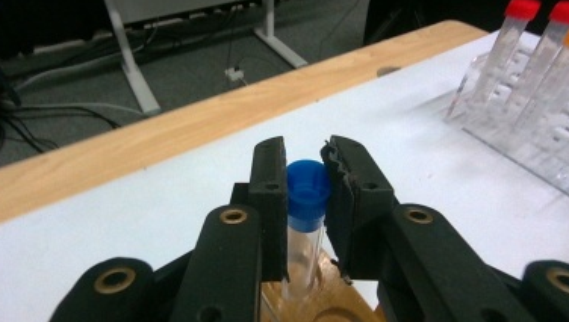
nearer item, the surface at (x=485, y=9) vs the blue cap at pixel (x=306, y=192)	the blue cap at pixel (x=306, y=192)
the surface at (x=164, y=100) z-depth	1.425 m
the surface at (x=421, y=153) vs the surface at (x=143, y=216) nearer camera	the surface at (x=143, y=216)
lens-to-surface at (x=20, y=192) distance	0.299 m
depth reading for the surface at (x=220, y=132)	0.369 m
the surface at (x=385, y=135) distance from lens	0.343 m
